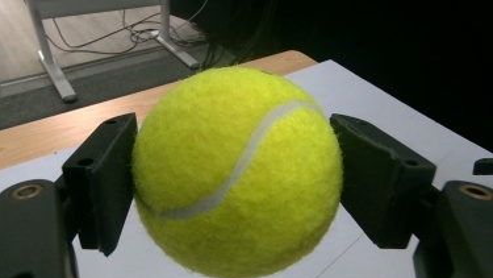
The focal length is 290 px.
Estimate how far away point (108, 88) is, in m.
1.638
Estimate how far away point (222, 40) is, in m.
2.063
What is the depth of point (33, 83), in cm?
157.8
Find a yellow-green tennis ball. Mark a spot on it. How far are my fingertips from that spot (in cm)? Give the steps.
Where the fingertips would meet: pixel (226, 145), depth ≈ 10.8 cm
Yellow-green tennis ball: pixel (238, 160), depth ≈ 7.4 cm
Ahead = object depth - fingertip depth = 7.4 - 10.8 = -3.4 cm
Right of the fingertips ≈ 0.2 cm
Down from the fingertips ≈ 0.5 cm
Distance = √(ahead² + right² + down²) = √((-3.4)² + 0.2² + 0.5²) = 3.4 cm
